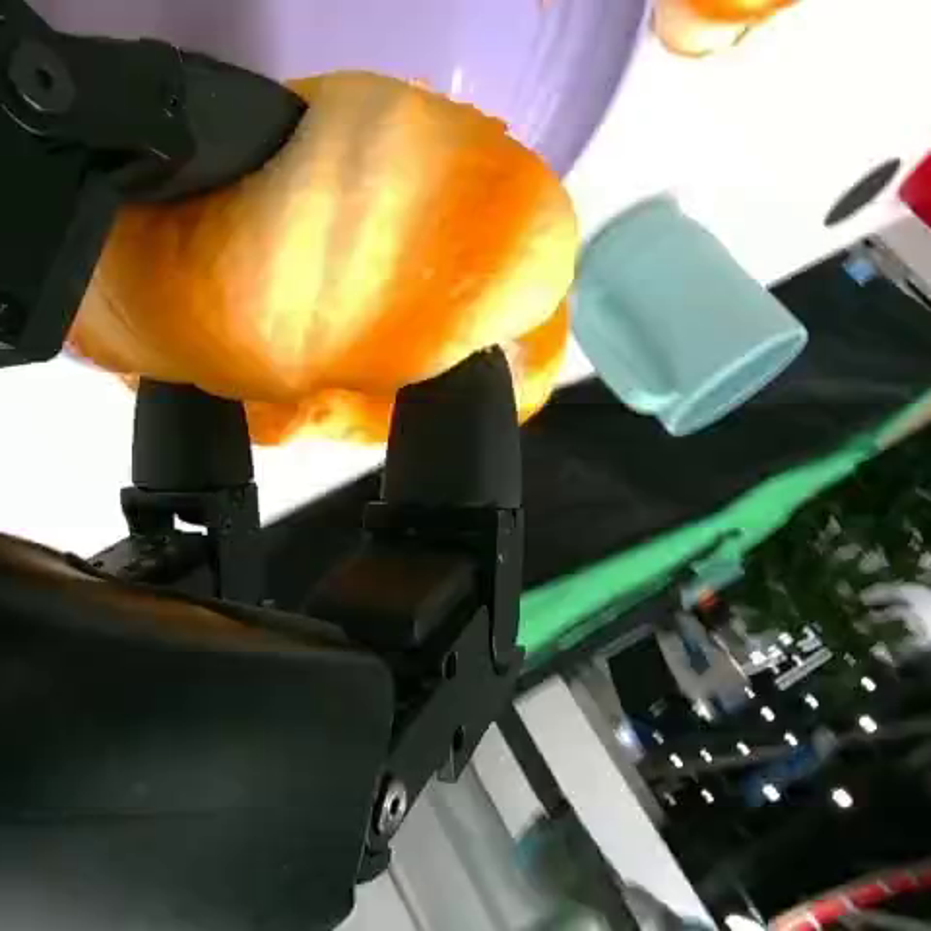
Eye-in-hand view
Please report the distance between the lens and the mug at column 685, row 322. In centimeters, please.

Looks like 34.9 centimeters.

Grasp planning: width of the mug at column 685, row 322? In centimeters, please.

roughly 8.4 centimeters

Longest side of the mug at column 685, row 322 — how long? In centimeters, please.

I make the mug at column 685, row 322 about 11.8 centimeters.

